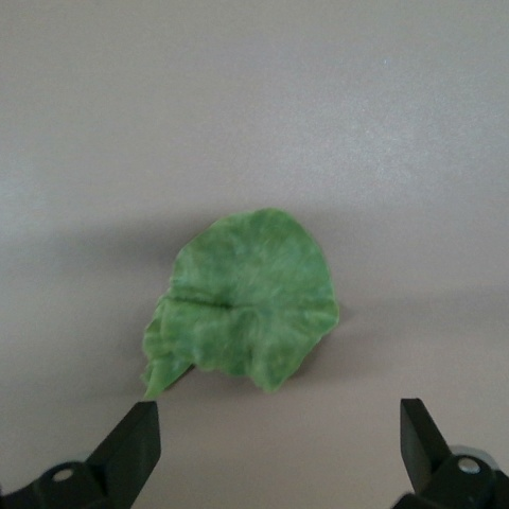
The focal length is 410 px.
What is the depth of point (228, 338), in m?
0.261
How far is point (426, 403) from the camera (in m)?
0.277
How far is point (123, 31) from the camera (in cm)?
23.5
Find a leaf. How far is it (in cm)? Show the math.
Location: (247, 304)
Endpoints: (157, 305), (334, 296)
Span in the image = √((334 − 157)² + (305 − 296)²) = 177 px
Physical span ≈ 11.2 cm
Distance = focal length × physical span / span in the image = 410 × 11.2 / 177 = 25.9 cm
